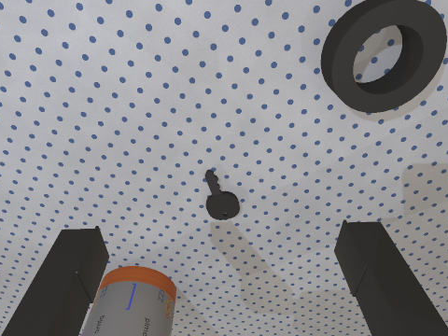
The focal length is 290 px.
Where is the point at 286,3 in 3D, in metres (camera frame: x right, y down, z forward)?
(0.031, -0.080, 0.144)

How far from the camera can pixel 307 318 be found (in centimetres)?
30.0

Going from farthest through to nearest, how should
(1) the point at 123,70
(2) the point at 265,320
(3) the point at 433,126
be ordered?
(2) the point at 265,320 > (3) the point at 433,126 > (1) the point at 123,70

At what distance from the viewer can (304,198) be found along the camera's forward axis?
213 millimetres

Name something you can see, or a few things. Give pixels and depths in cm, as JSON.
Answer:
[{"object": "key", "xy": [220, 200], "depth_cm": 20.8}]

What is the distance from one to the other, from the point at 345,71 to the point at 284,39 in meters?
0.035

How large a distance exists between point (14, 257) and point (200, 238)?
158 mm

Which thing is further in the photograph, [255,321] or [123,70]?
[255,321]

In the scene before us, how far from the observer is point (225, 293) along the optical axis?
27.5 centimetres

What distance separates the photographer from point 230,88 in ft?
0.547

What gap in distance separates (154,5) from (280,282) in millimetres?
236

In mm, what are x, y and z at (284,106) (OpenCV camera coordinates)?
(35, -36, 173)

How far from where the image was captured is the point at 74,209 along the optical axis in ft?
0.707

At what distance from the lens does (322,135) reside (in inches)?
7.26

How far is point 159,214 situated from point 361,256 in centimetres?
15.4

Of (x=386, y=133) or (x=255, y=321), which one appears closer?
(x=386, y=133)

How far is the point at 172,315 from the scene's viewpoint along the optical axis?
24.7cm

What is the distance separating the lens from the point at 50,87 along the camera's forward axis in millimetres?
165
